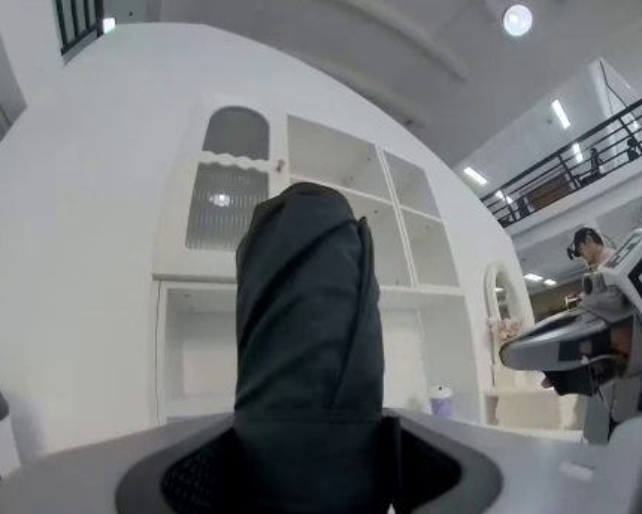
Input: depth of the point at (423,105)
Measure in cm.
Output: 423 cm.
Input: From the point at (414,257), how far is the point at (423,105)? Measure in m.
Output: About 4.86 m, straight-line.
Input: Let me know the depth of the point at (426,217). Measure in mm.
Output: 874 mm, roughly.
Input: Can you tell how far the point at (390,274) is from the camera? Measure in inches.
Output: I'd say 30 in.
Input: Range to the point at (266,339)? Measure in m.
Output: It's about 0.09 m away.
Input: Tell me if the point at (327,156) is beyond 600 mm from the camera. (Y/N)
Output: Y
